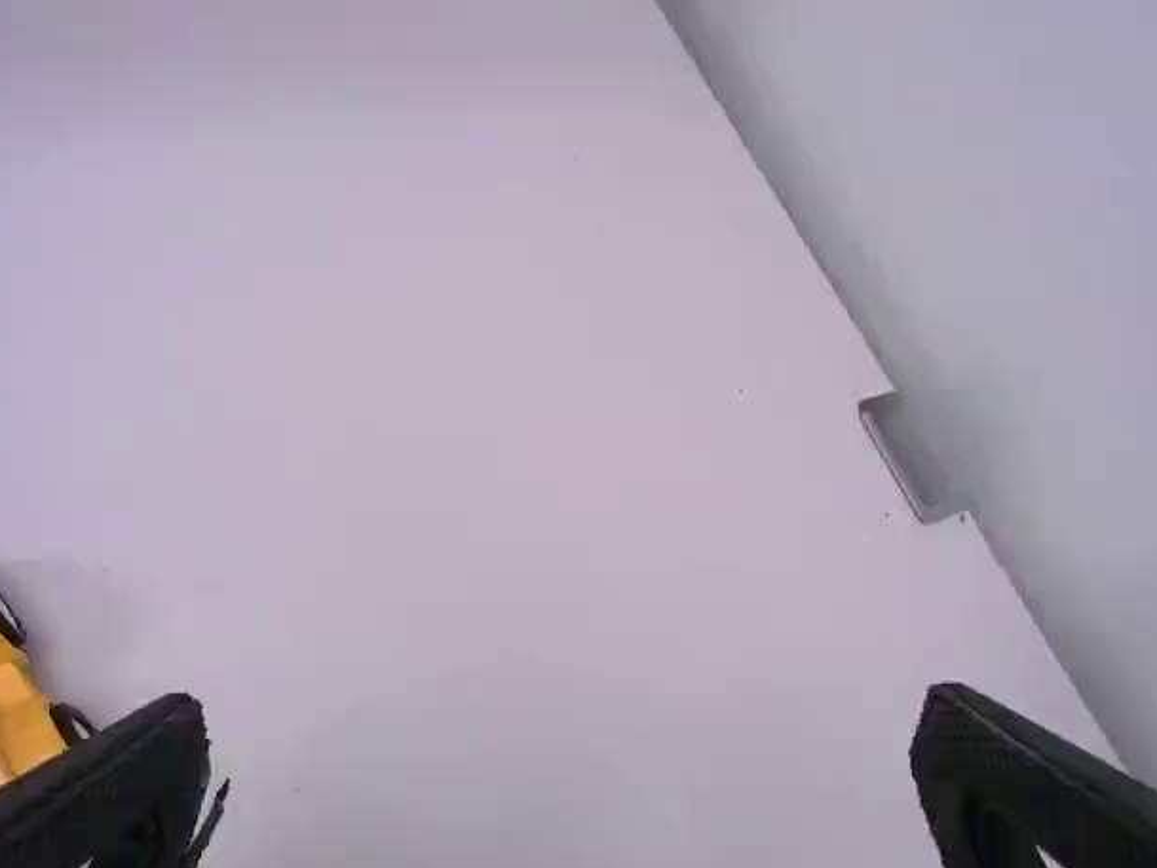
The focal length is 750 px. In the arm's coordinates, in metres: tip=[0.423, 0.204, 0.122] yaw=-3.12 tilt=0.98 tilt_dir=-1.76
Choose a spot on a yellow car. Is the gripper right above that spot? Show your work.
Yellow car: pixel (8, 726)
Where the gripper would land: (416, 806)
Error right in the picture ≈ -0.107 m
Error up in the picture ≈ 0.014 m
Picture right, in the arm's axes = (cos(yaw), sin(yaw)) = (cos(-3.12), sin(-3.12)) = (-1.000, -0.022)
Picture up, in the arm's axes = (-sin(yaw), cos(yaw)) = (0.022, -1.000)
Move = error right × picture right + error up × picture up = -0.107 × (-1.000, -0.022) + 0.014 × (0.022, -1.000) = (0.107, -0.012) m
New position = tip + move = (0.423, 0.204) + (0.107, -0.012) = (0.530, 0.192) m
Length of the move = √(0.107² + (-0.012)²) = 0.108 m
Lined up (within 0.02 m)? 0.108 ≥ 0.02, so no
